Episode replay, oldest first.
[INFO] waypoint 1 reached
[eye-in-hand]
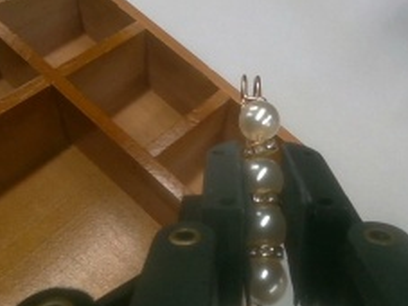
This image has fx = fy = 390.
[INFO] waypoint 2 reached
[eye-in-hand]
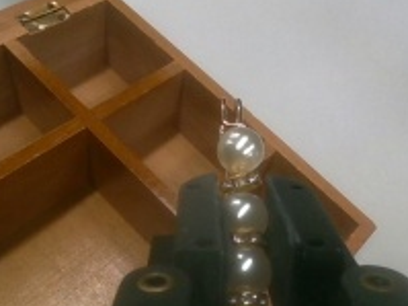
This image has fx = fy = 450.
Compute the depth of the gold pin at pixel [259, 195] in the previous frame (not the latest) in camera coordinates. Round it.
10 cm
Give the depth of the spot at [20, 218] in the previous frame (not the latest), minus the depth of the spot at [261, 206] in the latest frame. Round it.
11 cm
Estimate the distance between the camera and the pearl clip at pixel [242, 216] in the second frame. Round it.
10 cm
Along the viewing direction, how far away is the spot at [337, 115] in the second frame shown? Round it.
32 cm
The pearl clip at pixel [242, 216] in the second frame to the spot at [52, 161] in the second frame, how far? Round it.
13 cm
